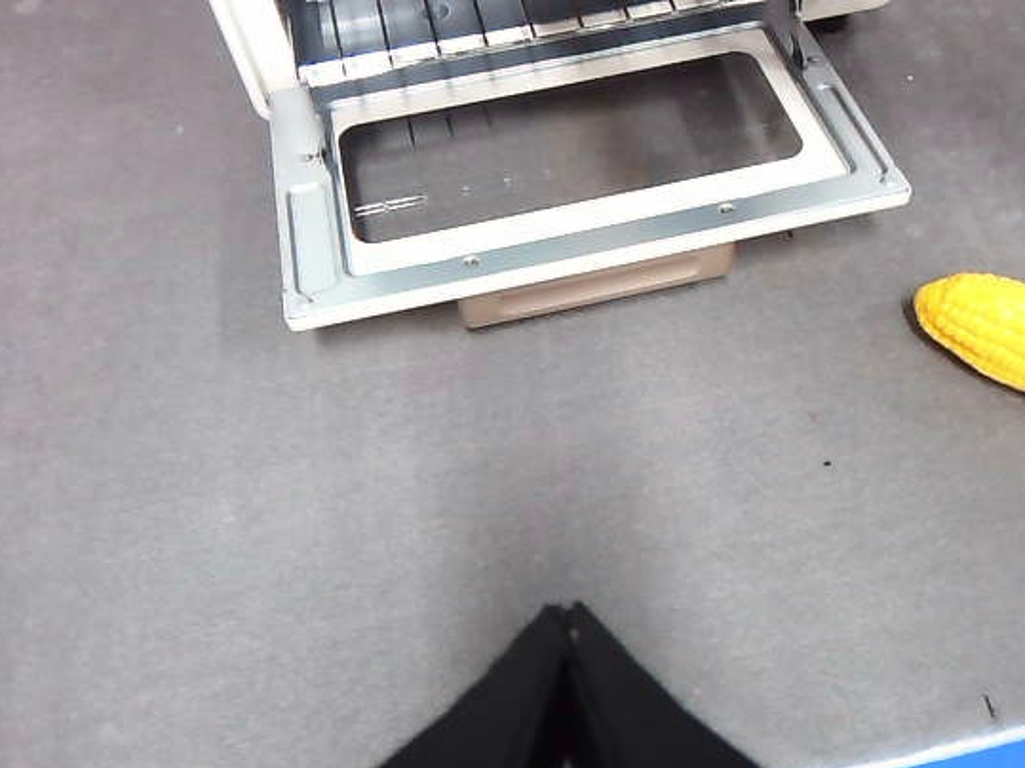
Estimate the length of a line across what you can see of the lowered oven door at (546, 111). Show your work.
Physical size ≈ 28.7 cm
Opposite edges: (272, 163), (827, 59)
Apparent size = √((827 - 272)² + (163 - 59)²) = 565 px
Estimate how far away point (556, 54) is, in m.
0.468
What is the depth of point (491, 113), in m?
0.505
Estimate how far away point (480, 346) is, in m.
0.426
